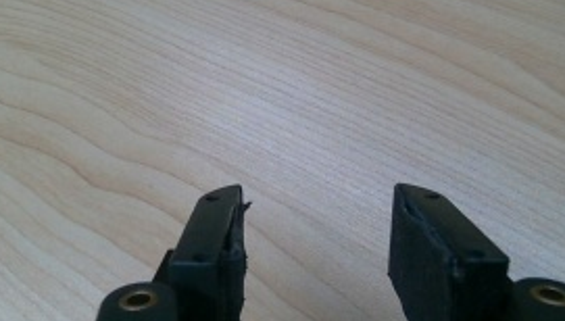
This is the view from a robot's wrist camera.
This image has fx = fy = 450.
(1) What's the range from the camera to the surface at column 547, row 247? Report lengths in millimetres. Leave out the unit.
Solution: 143
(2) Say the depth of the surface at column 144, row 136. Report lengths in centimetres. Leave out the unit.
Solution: 18.5
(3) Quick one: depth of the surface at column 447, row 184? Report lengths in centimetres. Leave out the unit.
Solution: 15.8
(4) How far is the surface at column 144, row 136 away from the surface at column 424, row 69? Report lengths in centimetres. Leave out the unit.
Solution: 11.5
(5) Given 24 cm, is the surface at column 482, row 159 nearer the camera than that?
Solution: Yes.
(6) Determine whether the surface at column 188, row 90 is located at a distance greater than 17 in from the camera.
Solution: No.
